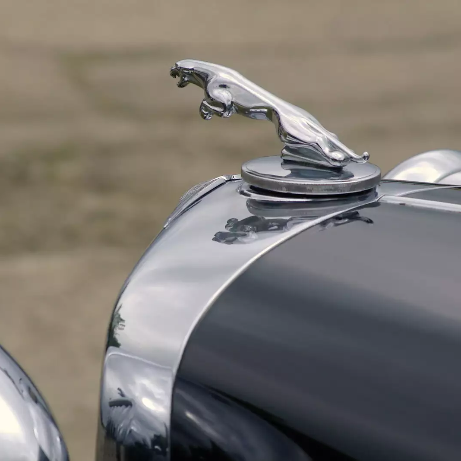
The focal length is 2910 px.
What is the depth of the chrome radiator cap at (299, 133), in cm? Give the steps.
Edges: (171, 68), (377, 185)
True size ≈ 19.3 cm
Apparent size = √((377 − 171)² + (185 − 68)²) = 237 px
Distance = focal length × true size ÷ apparent size = 2910 × 19.3 ÷ 237 = 237.0 cm
